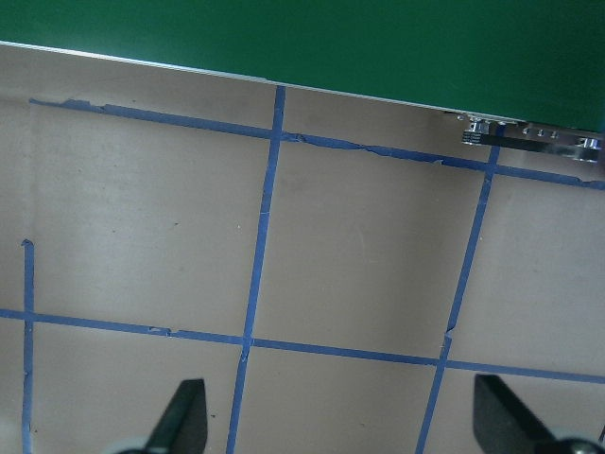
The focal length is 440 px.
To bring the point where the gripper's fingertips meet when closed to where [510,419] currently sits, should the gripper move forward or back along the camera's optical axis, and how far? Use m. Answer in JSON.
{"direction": "back", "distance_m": 0.041}

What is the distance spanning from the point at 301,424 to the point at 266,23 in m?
0.45

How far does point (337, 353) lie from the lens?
1.711 ft

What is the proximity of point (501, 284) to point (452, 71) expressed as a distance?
26.1 cm

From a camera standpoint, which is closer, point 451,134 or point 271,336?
point 451,134

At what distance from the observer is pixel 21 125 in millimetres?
444

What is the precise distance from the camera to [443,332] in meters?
0.52

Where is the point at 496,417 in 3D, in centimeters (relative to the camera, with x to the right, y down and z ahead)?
(5.5, 5.7, 12.8)

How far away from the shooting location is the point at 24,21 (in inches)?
13.98

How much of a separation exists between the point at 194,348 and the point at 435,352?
0.29 meters

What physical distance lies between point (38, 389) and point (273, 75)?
17.98 inches

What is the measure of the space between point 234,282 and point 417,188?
0.23 metres

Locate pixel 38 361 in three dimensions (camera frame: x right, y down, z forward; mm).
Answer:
(-314, 160, 507)

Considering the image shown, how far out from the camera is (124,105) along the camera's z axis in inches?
17.48

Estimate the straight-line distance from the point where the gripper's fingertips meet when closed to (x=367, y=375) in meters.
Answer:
0.40

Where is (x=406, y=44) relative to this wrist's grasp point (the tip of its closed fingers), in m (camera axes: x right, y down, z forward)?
(0.074, -0.215, 0.217)

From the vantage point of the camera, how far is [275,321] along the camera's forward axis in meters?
0.51

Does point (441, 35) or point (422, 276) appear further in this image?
point (422, 276)

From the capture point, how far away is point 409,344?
524 millimetres

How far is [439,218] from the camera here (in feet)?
1.60

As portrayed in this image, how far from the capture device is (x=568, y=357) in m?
0.54

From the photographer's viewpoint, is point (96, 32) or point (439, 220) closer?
point (96, 32)

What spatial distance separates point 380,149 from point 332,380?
11.05 inches

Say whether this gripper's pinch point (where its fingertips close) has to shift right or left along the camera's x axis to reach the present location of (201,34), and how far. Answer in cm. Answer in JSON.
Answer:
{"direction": "left", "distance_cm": 10.0}

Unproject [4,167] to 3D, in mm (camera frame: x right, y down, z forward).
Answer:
(-317, -59, 453)
